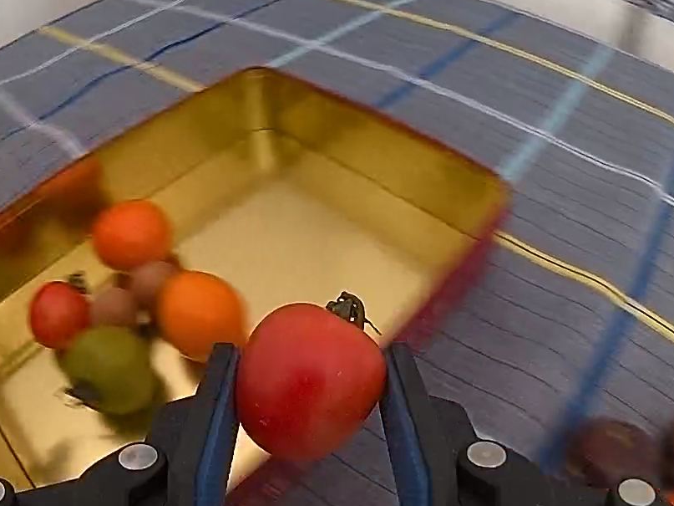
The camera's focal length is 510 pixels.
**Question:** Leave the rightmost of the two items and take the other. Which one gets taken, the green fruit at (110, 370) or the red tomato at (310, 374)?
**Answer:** The green fruit

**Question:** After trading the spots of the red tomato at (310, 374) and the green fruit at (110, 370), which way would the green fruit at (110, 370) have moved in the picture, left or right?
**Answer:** Right

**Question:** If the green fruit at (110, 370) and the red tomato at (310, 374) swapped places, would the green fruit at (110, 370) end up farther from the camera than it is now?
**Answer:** No

